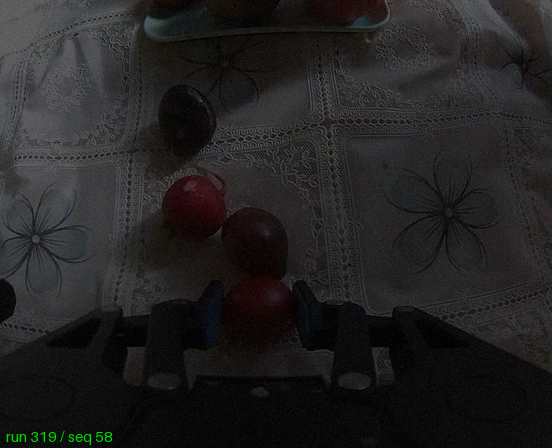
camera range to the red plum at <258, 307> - 12.9 centimeters
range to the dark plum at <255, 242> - 16.6 centimeters
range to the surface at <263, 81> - 21.4 centimeters
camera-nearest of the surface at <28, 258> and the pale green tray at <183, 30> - the surface at <28, 258>
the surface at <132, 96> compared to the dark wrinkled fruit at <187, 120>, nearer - the dark wrinkled fruit at <187, 120>
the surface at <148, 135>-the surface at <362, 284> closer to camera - the surface at <362, 284>
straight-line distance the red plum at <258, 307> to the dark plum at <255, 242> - 4.5 centimeters
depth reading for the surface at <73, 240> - 18.9 centimeters
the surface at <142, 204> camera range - 20.2 centimeters
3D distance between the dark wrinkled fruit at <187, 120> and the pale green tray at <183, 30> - 8.6 centimeters
